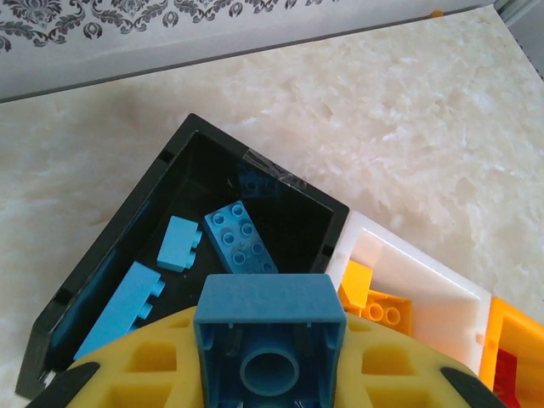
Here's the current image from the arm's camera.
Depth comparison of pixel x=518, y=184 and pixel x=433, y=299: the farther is pixel x=518, y=184.
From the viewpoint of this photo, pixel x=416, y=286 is 9.7 inches away.
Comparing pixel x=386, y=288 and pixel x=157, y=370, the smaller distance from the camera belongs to pixel x=157, y=370.
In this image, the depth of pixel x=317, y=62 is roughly 14.1 inches.
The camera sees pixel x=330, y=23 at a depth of 14.6 inches.
